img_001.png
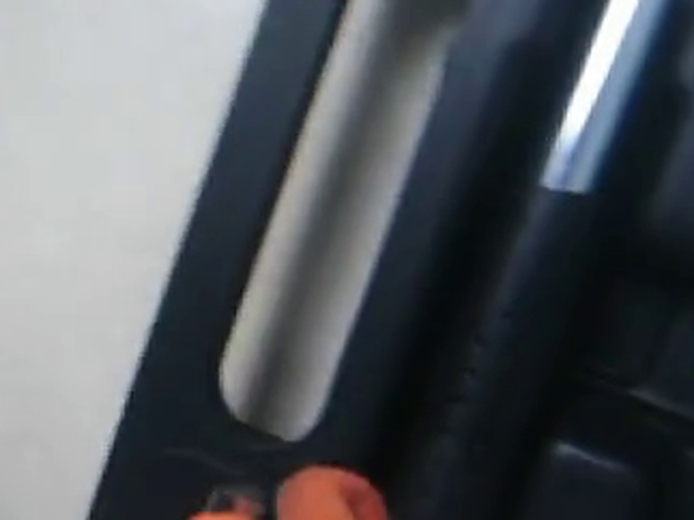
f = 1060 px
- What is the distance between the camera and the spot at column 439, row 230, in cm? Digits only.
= 17.3
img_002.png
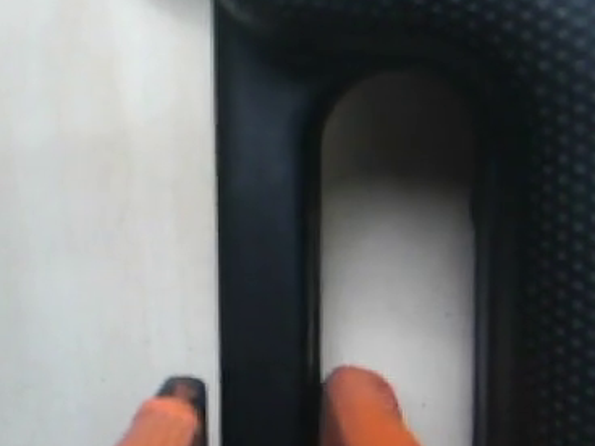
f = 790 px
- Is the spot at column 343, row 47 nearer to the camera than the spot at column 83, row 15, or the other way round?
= spot at column 343, row 47
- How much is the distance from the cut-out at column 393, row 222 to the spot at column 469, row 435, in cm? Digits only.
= 3.9
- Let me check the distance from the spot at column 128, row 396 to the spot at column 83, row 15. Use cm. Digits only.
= 7.5
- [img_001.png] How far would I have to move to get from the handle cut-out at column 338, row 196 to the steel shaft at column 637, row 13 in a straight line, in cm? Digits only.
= 6.5
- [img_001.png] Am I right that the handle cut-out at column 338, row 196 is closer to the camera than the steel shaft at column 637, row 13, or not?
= No.
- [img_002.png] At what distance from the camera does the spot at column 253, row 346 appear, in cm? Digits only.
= 11.9
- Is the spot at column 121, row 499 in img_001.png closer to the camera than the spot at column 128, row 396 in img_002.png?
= No.
